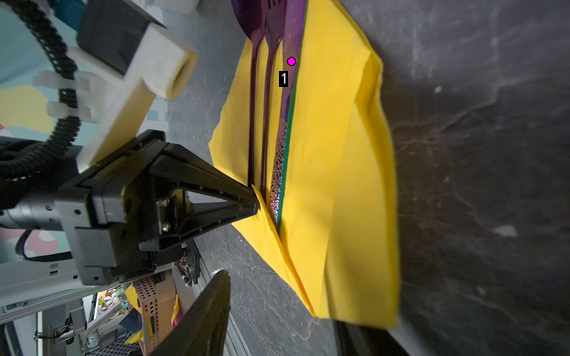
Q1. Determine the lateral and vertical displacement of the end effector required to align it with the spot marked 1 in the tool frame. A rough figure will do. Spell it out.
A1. right by one centimetre / up by nine centimetres

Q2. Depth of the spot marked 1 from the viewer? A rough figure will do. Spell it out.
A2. thirteen centimetres

